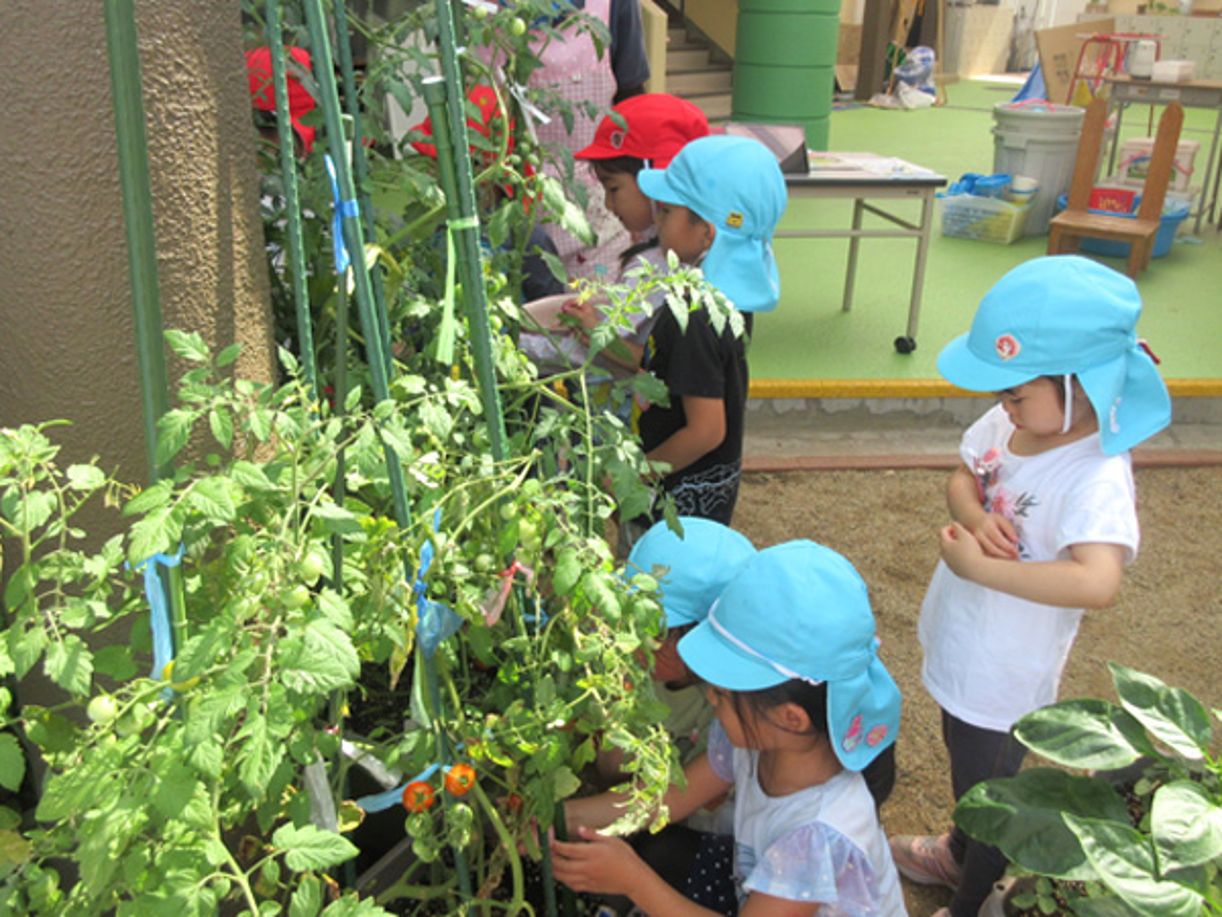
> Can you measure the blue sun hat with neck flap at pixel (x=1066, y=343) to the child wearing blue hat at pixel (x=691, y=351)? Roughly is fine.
approx 0.6m
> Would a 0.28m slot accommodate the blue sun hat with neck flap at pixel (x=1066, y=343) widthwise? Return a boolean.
True
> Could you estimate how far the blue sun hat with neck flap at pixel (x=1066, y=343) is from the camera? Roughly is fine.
I'd estimate 2.2m.
